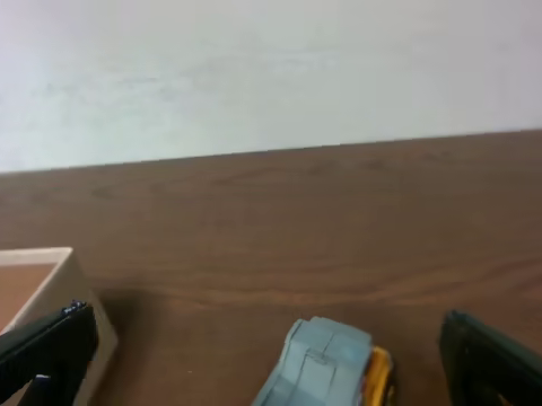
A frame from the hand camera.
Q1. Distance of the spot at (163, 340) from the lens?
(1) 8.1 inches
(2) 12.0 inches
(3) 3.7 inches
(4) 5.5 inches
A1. 2

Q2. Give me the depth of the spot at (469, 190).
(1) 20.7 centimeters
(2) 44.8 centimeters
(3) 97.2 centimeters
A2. 2

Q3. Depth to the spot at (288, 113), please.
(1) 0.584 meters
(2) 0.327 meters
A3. 1

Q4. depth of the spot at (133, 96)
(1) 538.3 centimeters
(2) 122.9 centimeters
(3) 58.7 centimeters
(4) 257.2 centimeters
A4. 3

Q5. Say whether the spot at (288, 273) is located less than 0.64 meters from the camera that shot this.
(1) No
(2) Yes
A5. 2

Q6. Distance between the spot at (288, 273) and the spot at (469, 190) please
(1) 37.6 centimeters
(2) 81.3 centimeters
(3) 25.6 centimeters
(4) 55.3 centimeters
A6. 3

